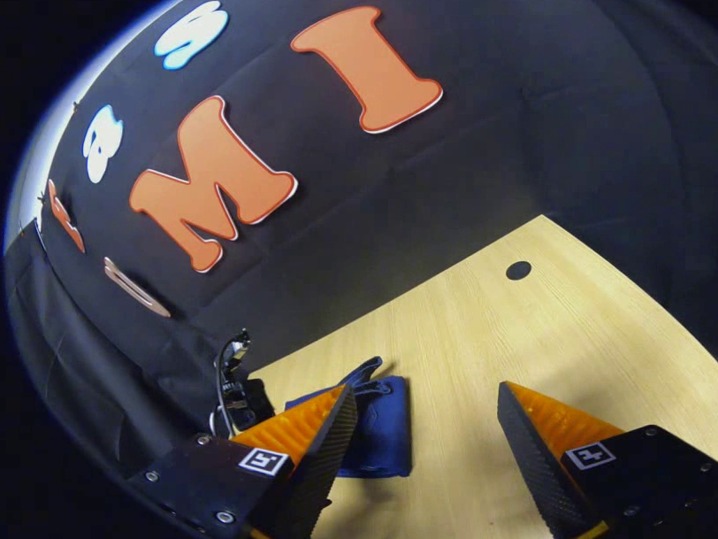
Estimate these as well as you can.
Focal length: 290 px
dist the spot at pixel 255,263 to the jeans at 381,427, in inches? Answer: It comes to 18.3 in.
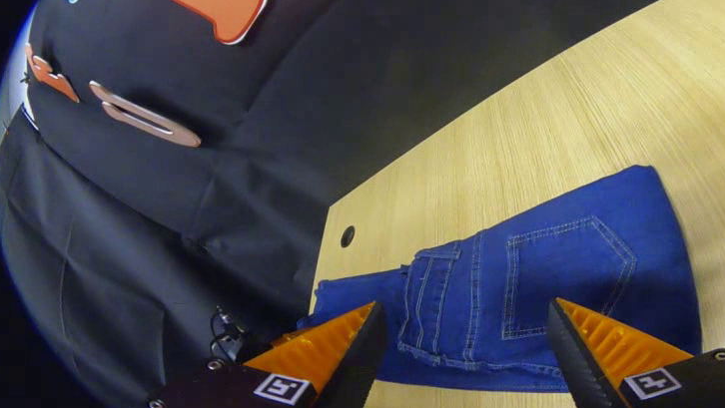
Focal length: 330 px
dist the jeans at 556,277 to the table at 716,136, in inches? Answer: It comes to 8.4 in.
